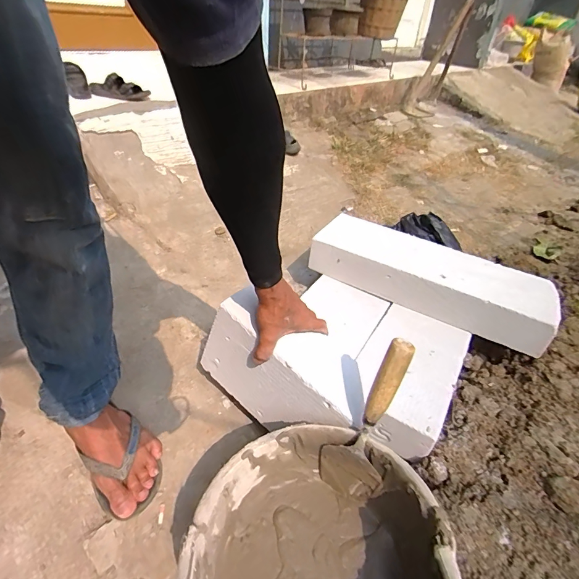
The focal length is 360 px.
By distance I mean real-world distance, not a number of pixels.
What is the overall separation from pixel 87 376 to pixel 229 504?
27.1 cm

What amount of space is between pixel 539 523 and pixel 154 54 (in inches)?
71.21

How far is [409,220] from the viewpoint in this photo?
1.136 m

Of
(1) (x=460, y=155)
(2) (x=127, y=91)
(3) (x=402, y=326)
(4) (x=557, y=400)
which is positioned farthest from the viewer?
(1) (x=460, y=155)

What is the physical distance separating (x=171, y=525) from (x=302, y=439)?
0.248 meters

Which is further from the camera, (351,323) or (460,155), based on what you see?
(460,155)

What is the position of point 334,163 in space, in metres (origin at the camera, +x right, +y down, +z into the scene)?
(0.203, -0.566, 1.625)

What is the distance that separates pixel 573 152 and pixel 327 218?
1.654 meters

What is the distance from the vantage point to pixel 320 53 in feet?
7.726

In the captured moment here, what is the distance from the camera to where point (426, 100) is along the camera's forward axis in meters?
2.317

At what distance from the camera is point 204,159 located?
1.203ft

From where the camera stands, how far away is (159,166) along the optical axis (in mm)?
1248

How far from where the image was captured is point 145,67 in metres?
1.453

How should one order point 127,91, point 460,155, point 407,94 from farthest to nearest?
point 407,94 → point 460,155 → point 127,91

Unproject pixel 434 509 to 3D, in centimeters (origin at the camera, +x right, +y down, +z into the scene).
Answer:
(15.4, 23.3, 38.3)

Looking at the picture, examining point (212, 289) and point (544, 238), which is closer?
point (212, 289)

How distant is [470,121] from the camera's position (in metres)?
2.227

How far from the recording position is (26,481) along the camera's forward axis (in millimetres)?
574

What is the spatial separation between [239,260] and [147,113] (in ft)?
2.391

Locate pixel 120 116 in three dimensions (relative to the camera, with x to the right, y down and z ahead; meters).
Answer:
(-0.606, -0.620, 1.303)

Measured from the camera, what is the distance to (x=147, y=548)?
524 mm

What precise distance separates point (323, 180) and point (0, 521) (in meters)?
1.367

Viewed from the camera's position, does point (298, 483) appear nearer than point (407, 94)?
Yes
